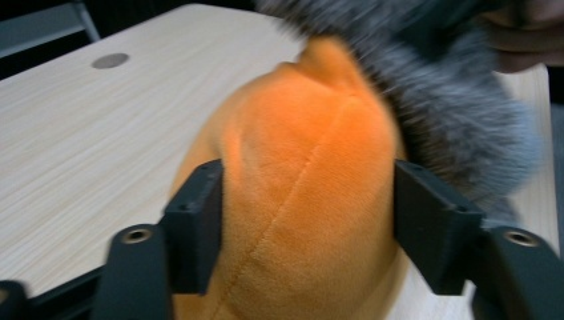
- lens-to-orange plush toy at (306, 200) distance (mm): 81
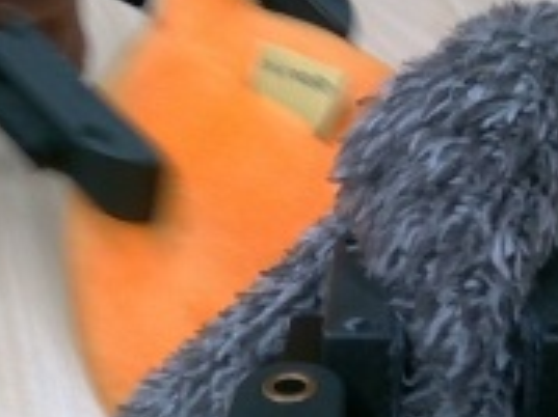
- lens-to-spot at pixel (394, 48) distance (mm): 328
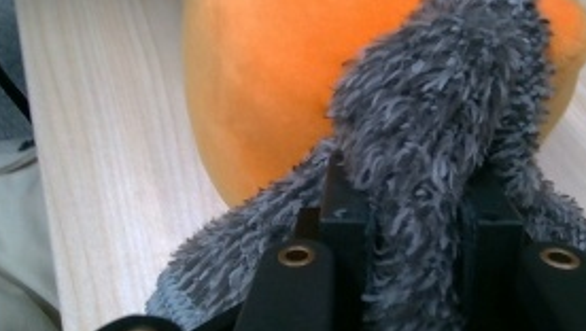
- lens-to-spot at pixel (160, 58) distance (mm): 228
